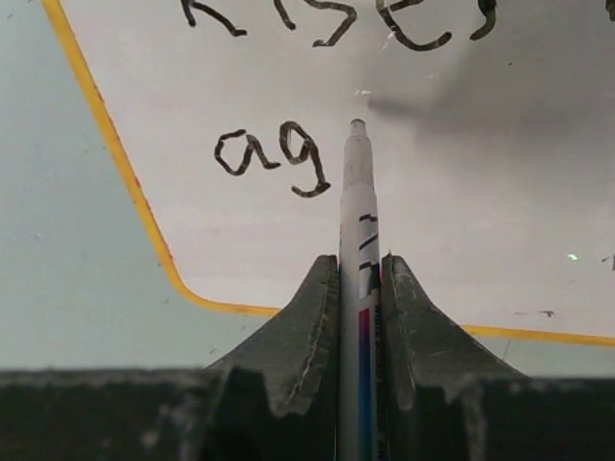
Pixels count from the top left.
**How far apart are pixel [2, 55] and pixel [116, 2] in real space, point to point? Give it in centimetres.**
20.9

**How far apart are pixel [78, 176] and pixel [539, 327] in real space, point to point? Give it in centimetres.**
25.0

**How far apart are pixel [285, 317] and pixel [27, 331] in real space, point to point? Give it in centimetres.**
27.7

